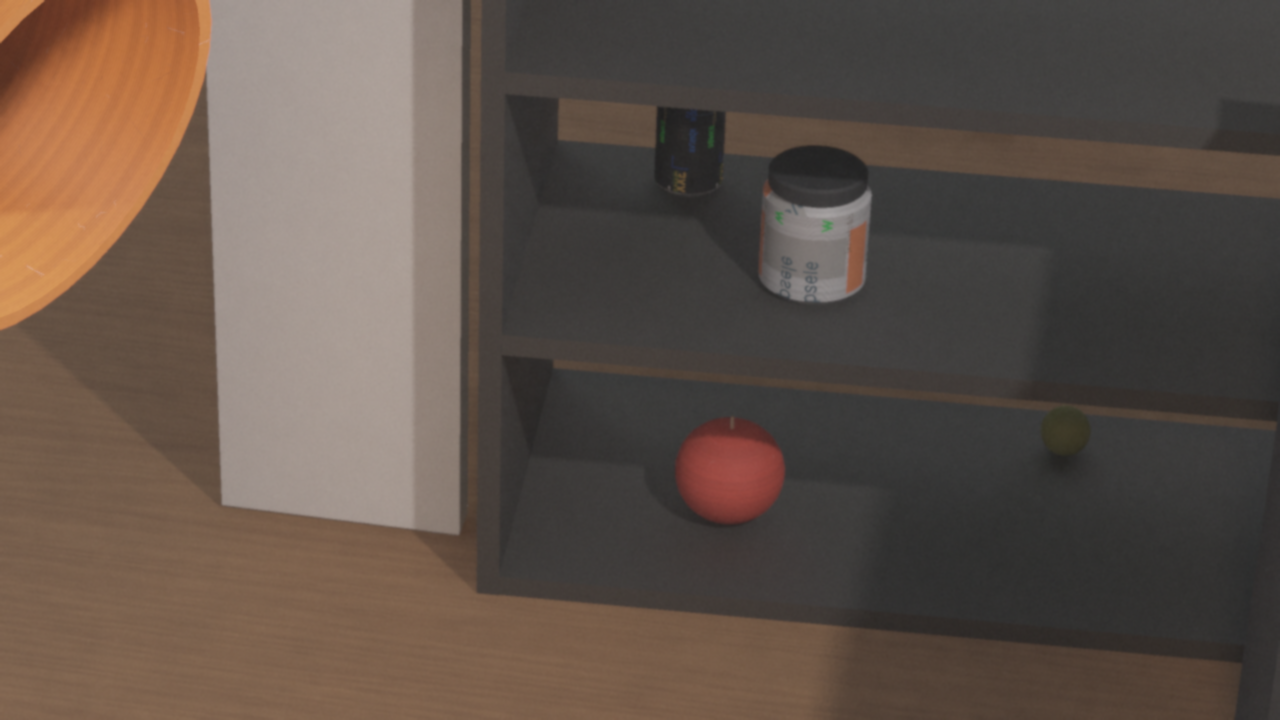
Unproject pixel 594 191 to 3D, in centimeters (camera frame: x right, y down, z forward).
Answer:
(-3.5, -12.9, 280.6)

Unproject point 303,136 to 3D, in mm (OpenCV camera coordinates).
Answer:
(-243, -161, 2643)

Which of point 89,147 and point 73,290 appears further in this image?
point 73,290

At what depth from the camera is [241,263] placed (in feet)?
8.885

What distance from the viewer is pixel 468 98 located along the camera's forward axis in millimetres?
2630

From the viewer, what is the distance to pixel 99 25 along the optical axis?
0.655 m

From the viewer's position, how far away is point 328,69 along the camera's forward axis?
261.1cm

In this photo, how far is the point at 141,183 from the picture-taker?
65.8cm

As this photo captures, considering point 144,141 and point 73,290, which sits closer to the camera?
point 144,141

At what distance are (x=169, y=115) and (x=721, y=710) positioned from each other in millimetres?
1999

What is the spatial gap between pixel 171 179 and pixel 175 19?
8.696 ft

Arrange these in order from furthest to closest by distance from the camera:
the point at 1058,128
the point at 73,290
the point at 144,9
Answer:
the point at 73,290
the point at 1058,128
the point at 144,9

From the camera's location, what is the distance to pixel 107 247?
0.658m

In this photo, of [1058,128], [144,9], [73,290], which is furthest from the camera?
[73,290]

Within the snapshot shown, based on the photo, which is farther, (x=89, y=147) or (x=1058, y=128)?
(x=1058, y=128)

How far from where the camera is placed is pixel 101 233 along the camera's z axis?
25.83 inches

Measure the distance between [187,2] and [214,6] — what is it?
6.509 feet

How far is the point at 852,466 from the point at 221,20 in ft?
2.060

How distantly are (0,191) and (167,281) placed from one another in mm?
2477

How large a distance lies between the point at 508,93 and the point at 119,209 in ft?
6.130

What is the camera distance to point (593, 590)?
272.8 centimetres

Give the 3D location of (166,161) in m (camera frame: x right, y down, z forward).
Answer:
(-0.085, -0.036, 0.659)

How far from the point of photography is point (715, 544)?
2.777 meters
